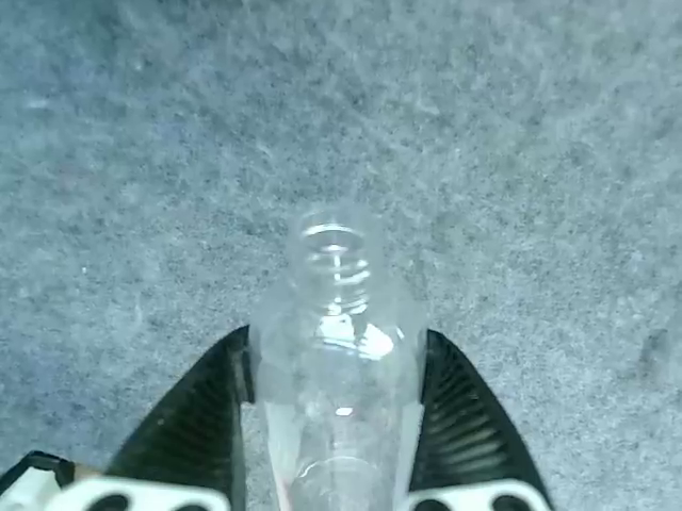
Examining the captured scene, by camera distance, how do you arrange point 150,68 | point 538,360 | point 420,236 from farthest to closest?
1. point 538,360
2. point 420,236
3. point 150,68

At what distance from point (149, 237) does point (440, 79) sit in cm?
11.4

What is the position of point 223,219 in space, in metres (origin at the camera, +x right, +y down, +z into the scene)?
(-0.046, -0.013, 0.169)

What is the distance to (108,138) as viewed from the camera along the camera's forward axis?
15.8 centimetres

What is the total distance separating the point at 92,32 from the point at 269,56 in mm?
55

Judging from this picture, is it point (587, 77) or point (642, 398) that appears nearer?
point (587, 77)

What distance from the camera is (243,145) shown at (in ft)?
0.53

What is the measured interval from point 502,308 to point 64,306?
0.16 meters

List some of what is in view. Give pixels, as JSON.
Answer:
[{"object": "clear bottle", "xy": [336, 309]}]

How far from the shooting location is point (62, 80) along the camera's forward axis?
0.15 meters

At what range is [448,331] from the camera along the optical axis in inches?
7.49

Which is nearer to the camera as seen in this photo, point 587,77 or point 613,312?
point 587,77

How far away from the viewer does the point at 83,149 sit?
0.16 metres

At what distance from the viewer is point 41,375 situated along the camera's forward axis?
18.0 cm

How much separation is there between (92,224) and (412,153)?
113mm

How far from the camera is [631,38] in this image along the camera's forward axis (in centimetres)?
16.3

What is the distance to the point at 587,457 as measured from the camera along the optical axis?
213 millimetres

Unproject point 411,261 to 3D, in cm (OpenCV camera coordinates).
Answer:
(2.2, 0.2, 18.0)
